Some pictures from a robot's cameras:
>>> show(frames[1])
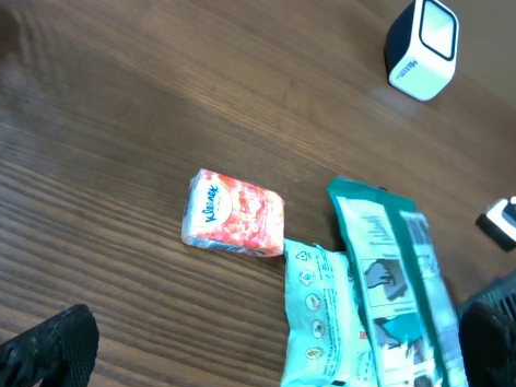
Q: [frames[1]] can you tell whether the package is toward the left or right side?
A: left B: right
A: B
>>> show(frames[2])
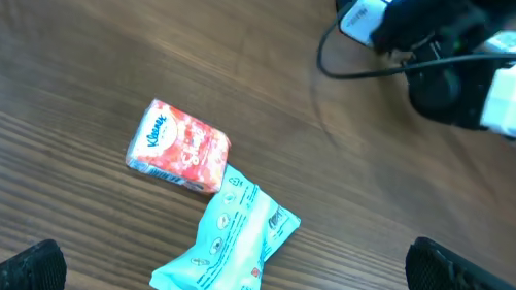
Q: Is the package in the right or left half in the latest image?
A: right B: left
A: B
